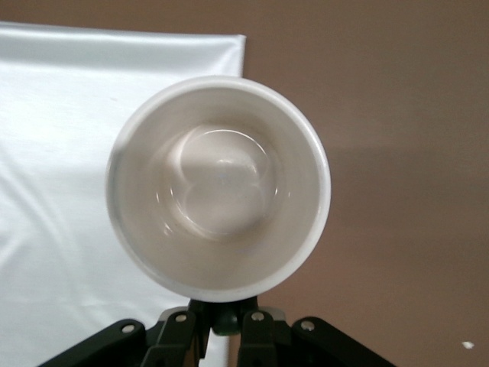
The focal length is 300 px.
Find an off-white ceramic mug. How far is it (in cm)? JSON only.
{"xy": [219, 183], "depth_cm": 20.5}
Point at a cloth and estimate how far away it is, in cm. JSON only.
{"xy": [73, 83], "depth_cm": 34.2}
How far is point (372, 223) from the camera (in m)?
0.355
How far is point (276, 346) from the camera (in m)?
0.103
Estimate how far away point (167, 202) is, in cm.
19.0
